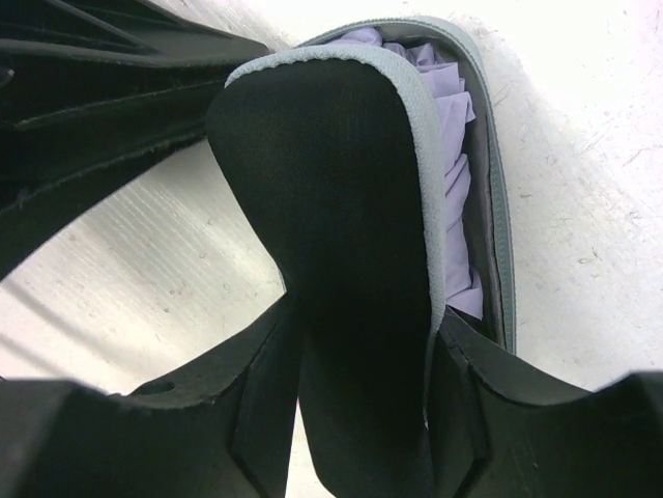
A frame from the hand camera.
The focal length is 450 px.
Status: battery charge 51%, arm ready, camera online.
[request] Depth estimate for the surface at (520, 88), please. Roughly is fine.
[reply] roughly 15 centimetres
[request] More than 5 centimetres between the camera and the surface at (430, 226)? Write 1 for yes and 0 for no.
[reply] 1
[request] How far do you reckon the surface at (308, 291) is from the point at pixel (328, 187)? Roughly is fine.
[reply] roughly 4 centimetres
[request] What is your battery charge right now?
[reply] 51%
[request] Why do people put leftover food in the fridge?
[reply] The cold slows down spoilage, so the food stays safe to eat for longer.
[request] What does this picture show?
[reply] It shows a black case with grey edging, partly open with folded lavender fabric inside, lying on a pale surface near black gripper fingers.
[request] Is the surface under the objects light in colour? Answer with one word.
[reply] Yes
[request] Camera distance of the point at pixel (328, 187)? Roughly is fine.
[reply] roughly 11 centimetres
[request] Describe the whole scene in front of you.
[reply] A long black case with grey trim lies open on a scuffed, whitish surface, and crumpled lavender fabric shows inside it. Your dark gripper fingers reach in from the bottom of the view. Another shiny black object comes in from the left.
